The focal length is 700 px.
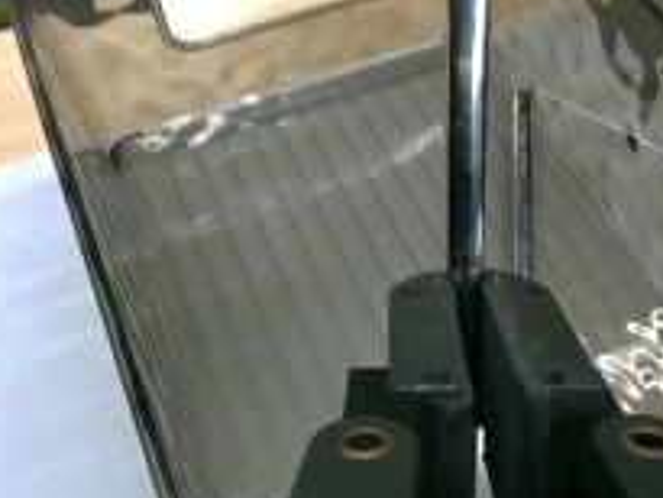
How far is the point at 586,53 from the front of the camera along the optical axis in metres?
0.21

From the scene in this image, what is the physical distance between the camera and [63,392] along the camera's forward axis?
21.1cm

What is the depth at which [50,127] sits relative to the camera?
6.60 inches

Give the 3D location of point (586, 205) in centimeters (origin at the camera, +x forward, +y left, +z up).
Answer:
(23.3, -8.7, 1.5)

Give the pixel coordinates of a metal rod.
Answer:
(467,88)

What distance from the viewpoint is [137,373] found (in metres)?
0.13

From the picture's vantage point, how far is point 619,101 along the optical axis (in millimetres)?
205

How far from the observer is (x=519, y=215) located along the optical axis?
232 mm

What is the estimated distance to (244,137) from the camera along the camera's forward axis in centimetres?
26.0

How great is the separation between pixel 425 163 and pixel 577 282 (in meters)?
0.07

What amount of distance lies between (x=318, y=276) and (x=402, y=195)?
4.2 cm

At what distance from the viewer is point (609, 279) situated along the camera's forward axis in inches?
8.59

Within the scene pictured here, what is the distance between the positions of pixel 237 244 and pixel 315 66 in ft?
0.26

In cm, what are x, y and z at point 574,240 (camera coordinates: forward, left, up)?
(22.6, -8.1, 0.3)

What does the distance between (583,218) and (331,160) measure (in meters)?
0.09

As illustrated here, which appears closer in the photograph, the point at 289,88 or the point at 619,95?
the point at 619,95

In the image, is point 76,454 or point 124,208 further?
point 124,208

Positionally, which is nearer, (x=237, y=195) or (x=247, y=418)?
(x=247, y=418)
